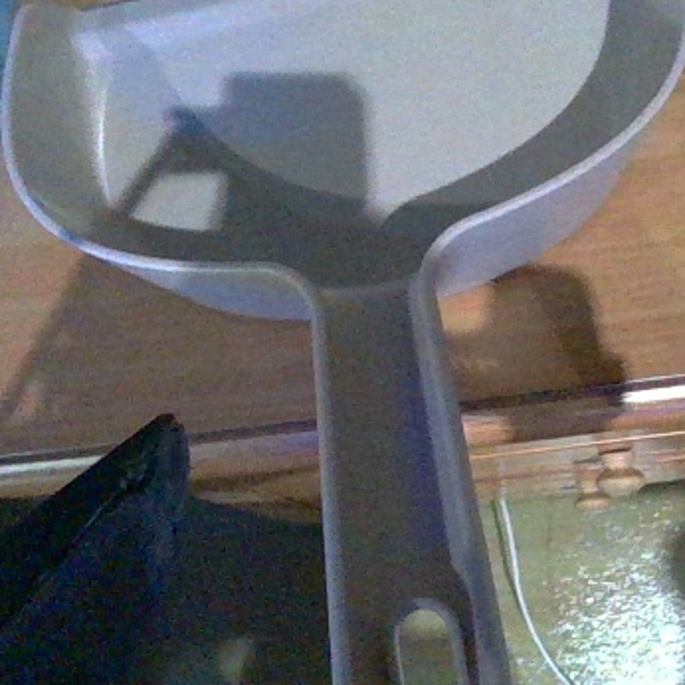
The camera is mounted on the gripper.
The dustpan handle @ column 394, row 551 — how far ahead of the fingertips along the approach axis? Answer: Roughly 1.3 inches.
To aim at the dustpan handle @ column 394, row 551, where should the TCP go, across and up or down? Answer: That's 0.6 inches to the left and 2.3 inches down.
